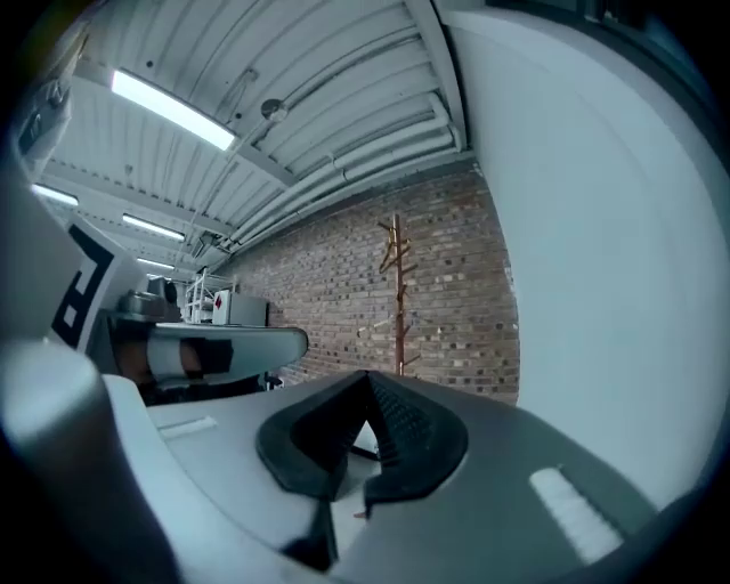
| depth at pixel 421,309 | 46.0 inches. |
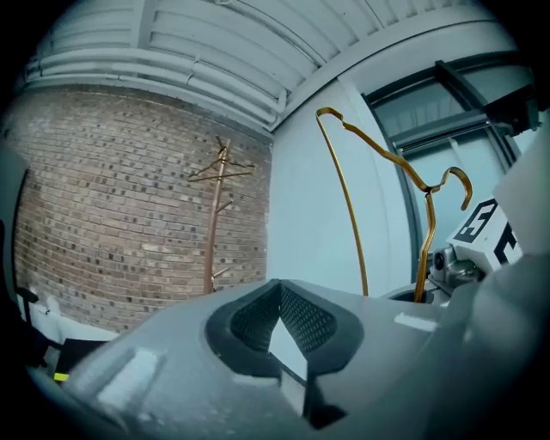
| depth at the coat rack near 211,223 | 19.4 inches. |
